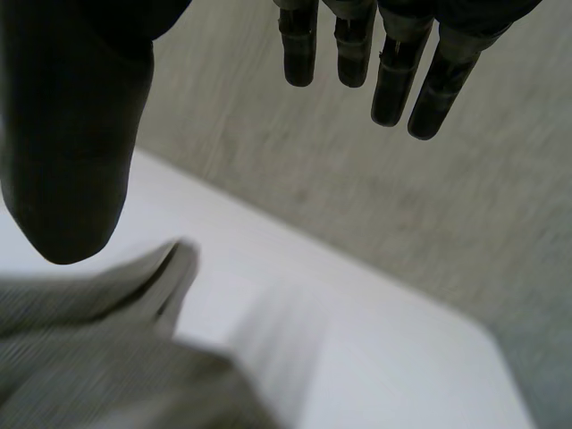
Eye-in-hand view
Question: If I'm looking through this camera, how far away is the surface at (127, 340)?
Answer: It's roughly 33.7 centimeters from the lens.

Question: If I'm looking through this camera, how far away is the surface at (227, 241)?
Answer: It's roughly 58.6 centimeters from the lens.

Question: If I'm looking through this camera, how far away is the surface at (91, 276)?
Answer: It's roughly 39.5 centimeters from the lens.

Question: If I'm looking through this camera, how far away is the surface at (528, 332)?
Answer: It's roughly 66.3 centimeters from the lens.

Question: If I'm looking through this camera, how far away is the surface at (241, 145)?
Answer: It's roughly 71.3 centimeters from the lens.

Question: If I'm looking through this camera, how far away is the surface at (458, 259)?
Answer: It's roughly 66.0 centimeters from the lens.

